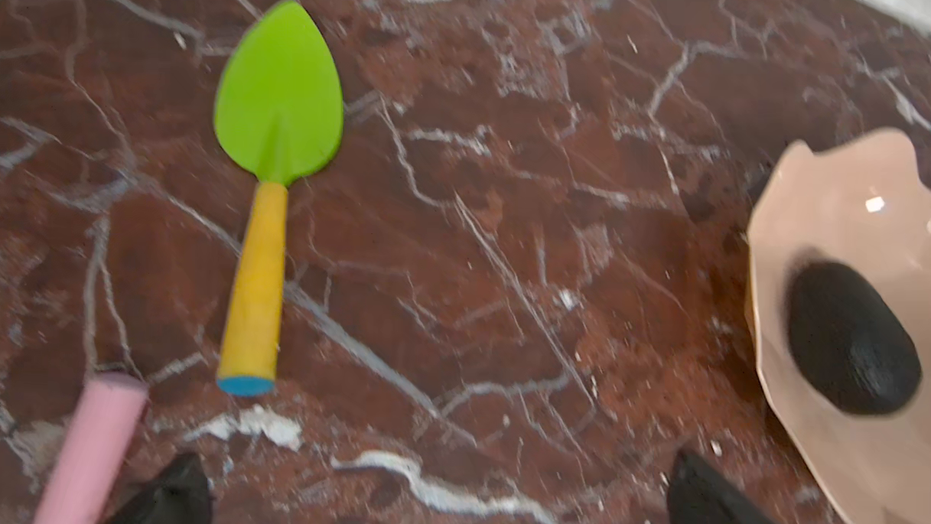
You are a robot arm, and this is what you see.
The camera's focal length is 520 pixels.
**Question:** With 0.5 meters more along my pointing direction, would I still be short of the green spade at pixel (279, 96)?
a. Yes
b. No
**Answer:** b

**Question:** is the gripper right of the green spade at pixel (279, 96)
a. Yes
b. No
**Answer:** a

